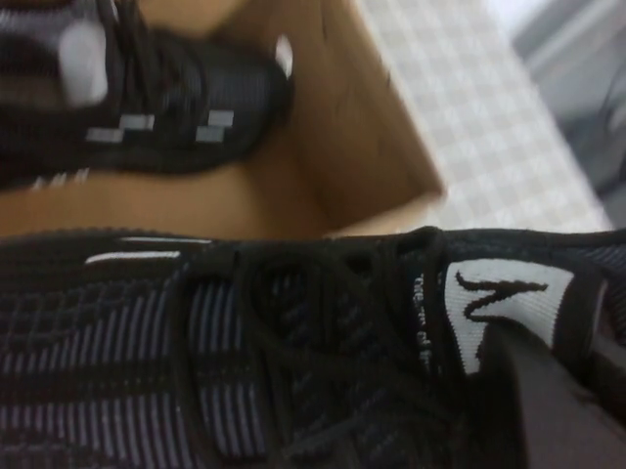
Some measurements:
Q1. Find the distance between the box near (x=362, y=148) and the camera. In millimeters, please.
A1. 428 mm

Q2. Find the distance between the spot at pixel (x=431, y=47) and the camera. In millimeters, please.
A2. 667 mm

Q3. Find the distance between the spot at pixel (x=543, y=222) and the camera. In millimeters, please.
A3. 626 mm

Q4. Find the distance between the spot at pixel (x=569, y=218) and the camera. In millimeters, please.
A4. 648 mm

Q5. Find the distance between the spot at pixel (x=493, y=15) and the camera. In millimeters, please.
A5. 747 mm

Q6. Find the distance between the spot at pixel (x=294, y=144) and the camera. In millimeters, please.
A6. 495 mm

